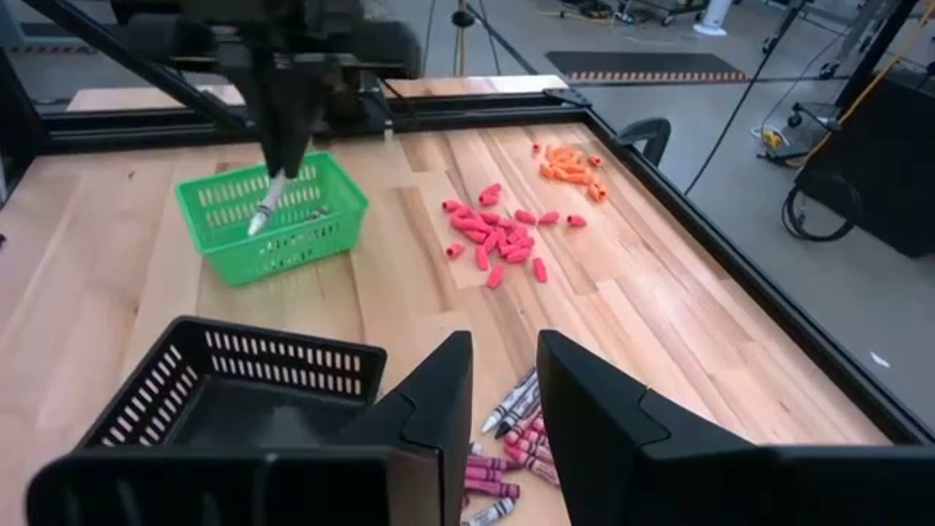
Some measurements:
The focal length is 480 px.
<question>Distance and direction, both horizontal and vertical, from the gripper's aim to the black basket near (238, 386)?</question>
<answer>0.183 meters left / 0.154 meters down</answer>
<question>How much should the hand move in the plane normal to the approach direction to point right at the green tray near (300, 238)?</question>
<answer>0.162 meters left / 0.071 meters down</answer>
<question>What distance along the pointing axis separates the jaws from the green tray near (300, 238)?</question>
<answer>Roughly 0.314 meters</answer>
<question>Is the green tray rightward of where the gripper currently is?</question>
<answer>No</answer>
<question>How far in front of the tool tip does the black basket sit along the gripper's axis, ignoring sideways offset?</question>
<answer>Roughly 0.206 meters</answer>
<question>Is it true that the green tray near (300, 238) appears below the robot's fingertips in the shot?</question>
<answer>No</answer>
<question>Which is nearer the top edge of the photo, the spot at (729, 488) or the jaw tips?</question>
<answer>The jaw tips</answer>
